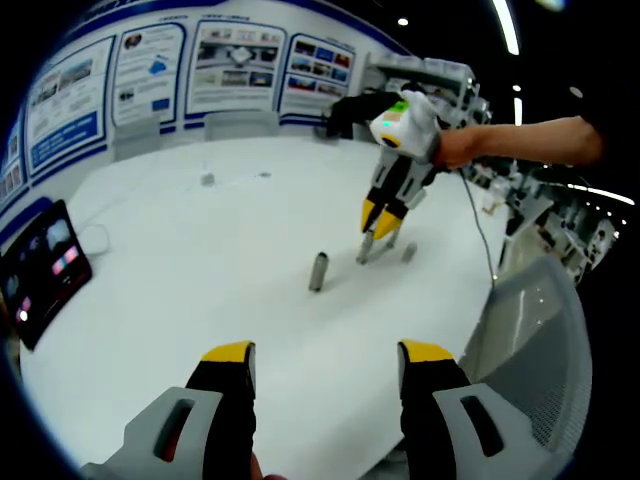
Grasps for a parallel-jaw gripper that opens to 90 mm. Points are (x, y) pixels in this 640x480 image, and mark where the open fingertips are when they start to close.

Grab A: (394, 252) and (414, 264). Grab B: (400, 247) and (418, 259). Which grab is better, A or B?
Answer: B

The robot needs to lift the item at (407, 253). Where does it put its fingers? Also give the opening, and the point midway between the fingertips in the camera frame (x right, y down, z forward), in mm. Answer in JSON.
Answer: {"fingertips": [[400, 248], [418, 258]], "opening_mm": 38, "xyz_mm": [157, 16, 366]}

